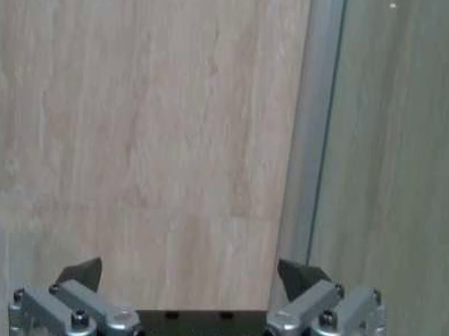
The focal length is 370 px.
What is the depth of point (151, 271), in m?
0.54
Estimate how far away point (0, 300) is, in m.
0.49
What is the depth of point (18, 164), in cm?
47.5
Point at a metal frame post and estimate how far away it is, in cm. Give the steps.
Pixel: (316, 97)
Opposite edges: (303, 62), (336, 67)
Apparent span = √((336 - 303)² + (67 - 62)²) = 33 px
Physical span ≈ 4.9 cm
Depth = focal length · physical span / apparent span = 370 · 4.9 / 33 = 54.9 cm
